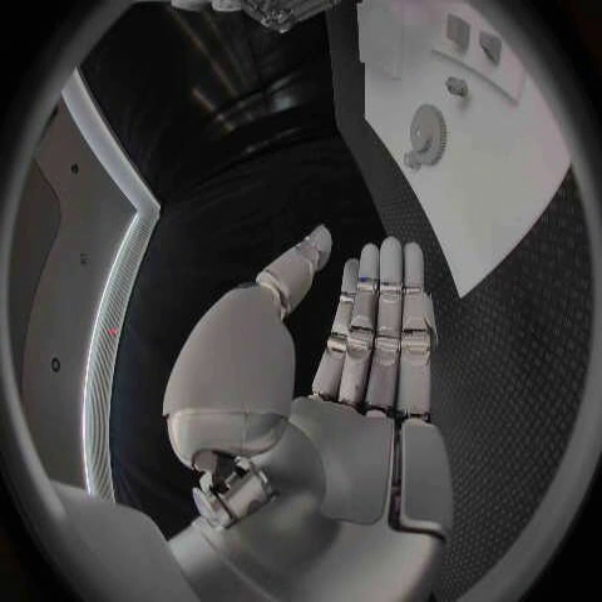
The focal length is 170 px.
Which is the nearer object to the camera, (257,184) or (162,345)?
(162,345)

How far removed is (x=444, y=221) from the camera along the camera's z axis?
0.161 m

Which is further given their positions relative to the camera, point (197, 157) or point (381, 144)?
point (197, 157)

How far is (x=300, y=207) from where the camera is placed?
0.960 metres

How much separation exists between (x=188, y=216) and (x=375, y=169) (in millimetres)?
1460

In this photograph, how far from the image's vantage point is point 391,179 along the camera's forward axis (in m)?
0.283

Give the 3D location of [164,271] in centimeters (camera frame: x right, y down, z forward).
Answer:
(-103.9, -18.2, 102.2)

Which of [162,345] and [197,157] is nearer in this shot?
[162,345]

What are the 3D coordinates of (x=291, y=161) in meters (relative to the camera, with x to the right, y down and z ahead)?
(-0.093, -0.869, 1.146)

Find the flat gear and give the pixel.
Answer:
(430,126)

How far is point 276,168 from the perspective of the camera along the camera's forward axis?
3.756 feet

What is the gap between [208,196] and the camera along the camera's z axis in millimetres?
1231

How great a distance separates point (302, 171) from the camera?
3.531ft

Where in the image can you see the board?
[502, 213]

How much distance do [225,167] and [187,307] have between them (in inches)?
41.59

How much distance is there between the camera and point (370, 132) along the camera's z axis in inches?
12.32

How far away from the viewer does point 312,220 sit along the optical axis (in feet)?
2.985

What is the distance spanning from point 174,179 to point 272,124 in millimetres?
1002
